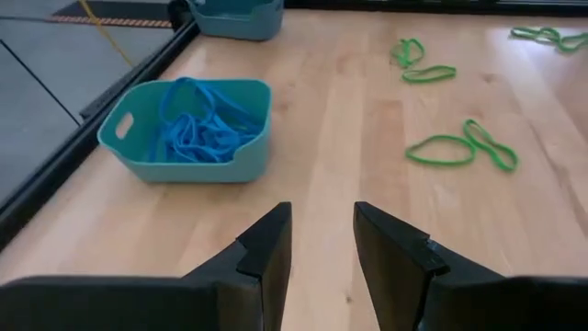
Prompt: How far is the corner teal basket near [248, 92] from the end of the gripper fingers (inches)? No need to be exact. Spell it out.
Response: nine inches

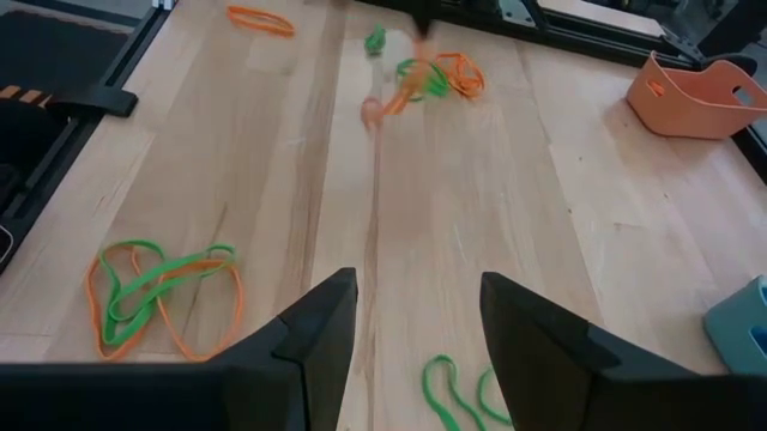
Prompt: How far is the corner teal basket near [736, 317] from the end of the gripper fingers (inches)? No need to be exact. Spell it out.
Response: thirteen inches

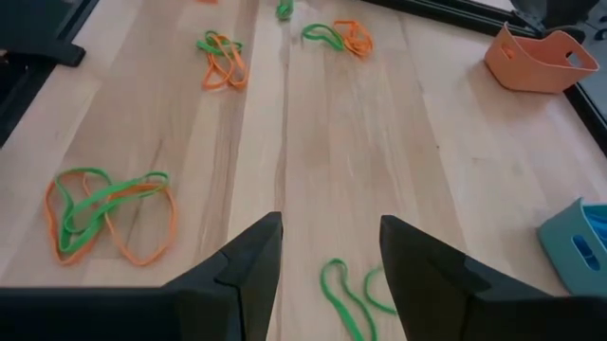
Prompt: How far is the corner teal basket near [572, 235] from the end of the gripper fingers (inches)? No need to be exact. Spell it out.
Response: twelve inches

